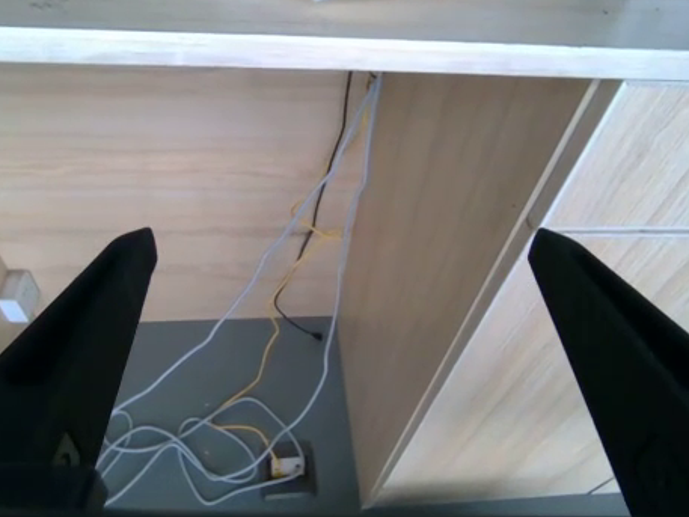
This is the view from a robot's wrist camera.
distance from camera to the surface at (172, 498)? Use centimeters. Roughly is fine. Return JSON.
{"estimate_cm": 104}
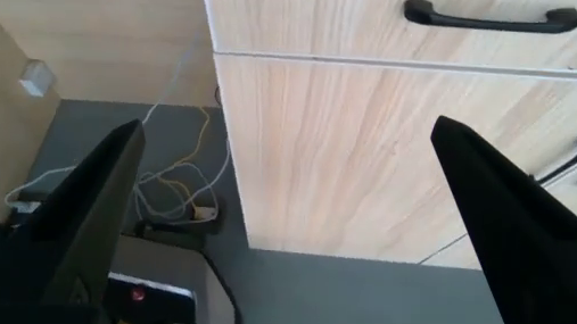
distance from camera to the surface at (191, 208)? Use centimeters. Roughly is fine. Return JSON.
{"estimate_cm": 117}
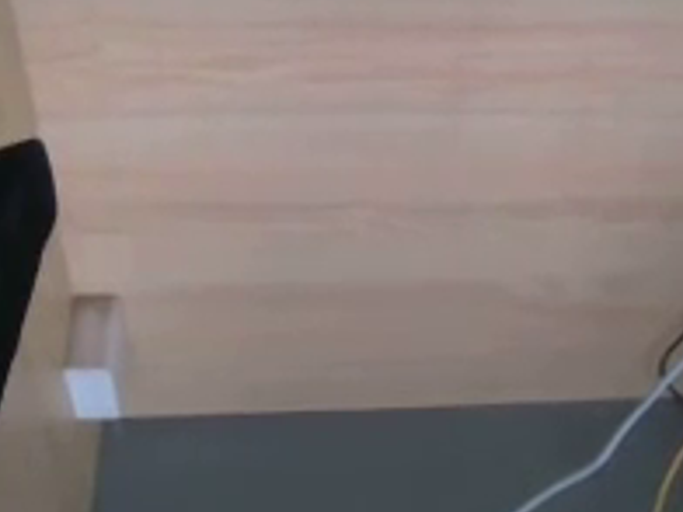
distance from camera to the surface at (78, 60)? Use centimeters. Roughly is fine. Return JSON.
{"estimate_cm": 88}
